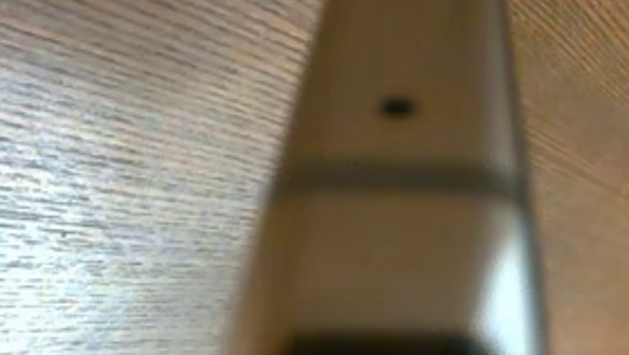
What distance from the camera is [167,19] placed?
0.139m

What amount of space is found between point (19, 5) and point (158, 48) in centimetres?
2.5

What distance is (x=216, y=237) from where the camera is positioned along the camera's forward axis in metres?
0.185

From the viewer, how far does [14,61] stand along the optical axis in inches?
5.08

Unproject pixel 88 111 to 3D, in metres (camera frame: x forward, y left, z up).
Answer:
(0.142, 0.040, 0.012)

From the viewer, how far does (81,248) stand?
0.164m

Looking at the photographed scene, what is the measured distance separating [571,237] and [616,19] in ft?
0.431

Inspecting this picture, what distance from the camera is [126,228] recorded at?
16.7cm

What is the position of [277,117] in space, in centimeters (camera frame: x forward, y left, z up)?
(17.0, 0.8, 1.3)

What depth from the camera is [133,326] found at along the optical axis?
0.190 metres

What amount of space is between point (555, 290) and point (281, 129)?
24.3cm

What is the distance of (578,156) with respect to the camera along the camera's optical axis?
0.894ft

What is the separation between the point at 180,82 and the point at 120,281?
2.13 inches

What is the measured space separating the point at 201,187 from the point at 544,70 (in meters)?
0.112

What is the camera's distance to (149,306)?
18.9cm

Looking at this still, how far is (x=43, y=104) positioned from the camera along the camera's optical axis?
13.7 cm

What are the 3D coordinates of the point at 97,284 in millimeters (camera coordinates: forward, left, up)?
(174, 48, -24)
